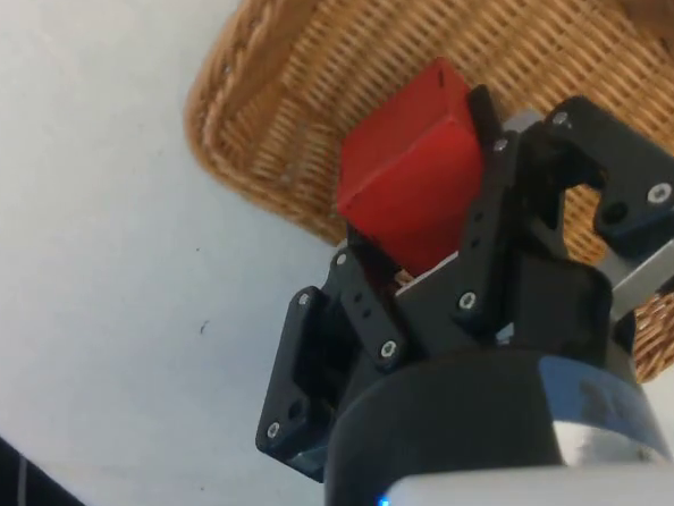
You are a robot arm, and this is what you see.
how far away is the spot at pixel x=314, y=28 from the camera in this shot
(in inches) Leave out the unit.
12.7
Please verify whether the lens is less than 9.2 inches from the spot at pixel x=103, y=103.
Nope
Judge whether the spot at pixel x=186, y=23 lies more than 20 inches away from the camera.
Nope
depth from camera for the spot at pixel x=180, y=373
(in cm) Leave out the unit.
51.6
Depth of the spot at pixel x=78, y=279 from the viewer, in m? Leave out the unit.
0.456
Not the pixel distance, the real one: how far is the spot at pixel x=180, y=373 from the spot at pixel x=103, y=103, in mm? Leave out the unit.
224
